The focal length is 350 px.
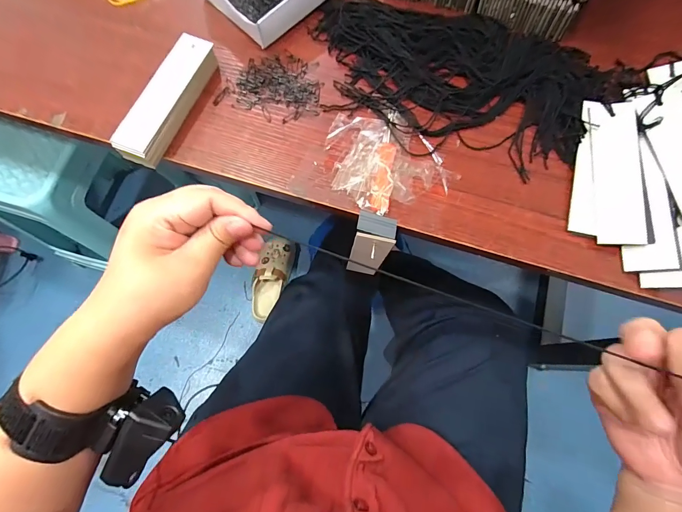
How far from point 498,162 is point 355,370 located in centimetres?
31.9

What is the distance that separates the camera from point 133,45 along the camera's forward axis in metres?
0.36

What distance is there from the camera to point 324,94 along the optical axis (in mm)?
334

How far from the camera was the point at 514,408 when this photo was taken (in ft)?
1.32

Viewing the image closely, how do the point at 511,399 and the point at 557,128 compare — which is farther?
the point at 511,399

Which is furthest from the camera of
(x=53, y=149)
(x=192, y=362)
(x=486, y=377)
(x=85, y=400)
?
(x=192, y=362)

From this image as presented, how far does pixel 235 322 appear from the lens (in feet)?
3.30

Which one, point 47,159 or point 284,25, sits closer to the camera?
point 284,25

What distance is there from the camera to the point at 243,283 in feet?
3.34

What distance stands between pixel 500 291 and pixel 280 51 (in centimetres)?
93.0

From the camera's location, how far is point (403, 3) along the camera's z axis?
370 mm

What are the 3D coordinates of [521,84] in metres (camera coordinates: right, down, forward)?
(0.164, -0.156, 0.318)

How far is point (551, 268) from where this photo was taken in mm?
281

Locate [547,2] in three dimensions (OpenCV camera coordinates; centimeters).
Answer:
(19.2, -23.6, 32.5)

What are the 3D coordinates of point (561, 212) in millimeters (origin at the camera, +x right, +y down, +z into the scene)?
(185, -37, 292)

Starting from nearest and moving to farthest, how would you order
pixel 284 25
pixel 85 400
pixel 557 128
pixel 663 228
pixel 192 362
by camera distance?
pixel 85 400 < pixel 663 228 < pixel 557 128 < pixel 284 25 < pixel 192 362

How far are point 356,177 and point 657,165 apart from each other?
24.0 cm

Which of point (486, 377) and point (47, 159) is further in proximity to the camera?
point (47, 159)

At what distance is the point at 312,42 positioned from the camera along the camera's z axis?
0.36 m

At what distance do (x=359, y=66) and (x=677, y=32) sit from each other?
0.33 metres

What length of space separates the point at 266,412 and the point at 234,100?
1.078 feet

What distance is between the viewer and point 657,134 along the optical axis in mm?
284

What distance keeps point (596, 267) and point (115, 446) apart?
0.38 m
